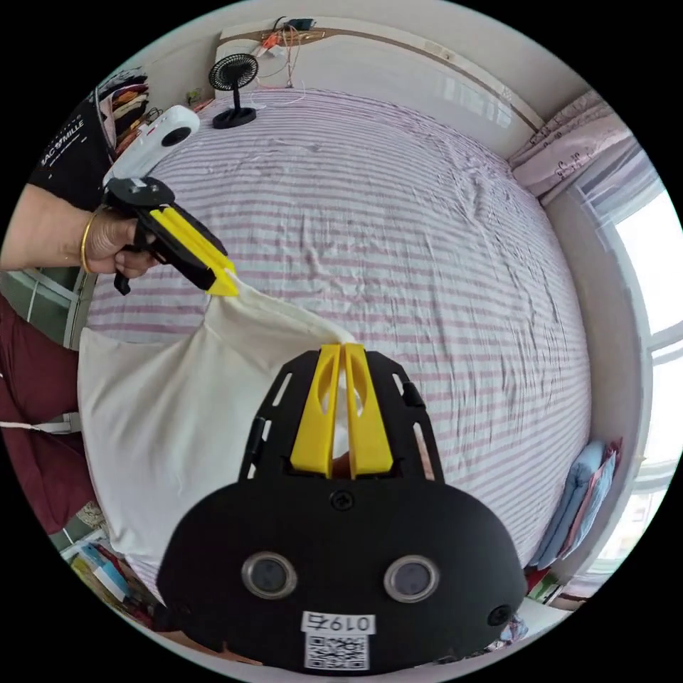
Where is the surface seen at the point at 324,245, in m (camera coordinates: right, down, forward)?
(-0.032, -0.180, 0.328)

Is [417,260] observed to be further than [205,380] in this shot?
Yes

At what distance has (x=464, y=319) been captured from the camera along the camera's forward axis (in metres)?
0.360

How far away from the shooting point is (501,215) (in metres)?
0.492

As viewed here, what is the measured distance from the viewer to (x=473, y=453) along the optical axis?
12.09 inches

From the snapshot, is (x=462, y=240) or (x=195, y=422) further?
(x=462, y=240)

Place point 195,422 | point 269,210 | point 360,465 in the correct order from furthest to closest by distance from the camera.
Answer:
point 269,210 > point 195,422 > point 360,465

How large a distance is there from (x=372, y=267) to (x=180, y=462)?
455mm

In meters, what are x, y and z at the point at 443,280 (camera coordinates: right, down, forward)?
(0.207, -0.135, 0.367)

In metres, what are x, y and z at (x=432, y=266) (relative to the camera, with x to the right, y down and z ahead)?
(0.186, -0.164, 0.367)

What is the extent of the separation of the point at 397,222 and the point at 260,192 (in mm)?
298

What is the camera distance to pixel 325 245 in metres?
0.328

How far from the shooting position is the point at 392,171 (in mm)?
406

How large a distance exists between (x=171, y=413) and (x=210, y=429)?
72 mm

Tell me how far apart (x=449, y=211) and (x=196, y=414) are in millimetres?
705

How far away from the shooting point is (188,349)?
24.8 centimetres

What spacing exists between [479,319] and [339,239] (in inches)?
13.12

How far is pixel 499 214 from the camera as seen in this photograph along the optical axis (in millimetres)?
489

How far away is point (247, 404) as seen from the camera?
0.826 ft

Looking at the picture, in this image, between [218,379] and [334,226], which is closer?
[218,379]

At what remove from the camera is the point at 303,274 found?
1.025ft

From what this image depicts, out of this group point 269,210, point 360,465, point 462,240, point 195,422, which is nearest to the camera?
point 360,465
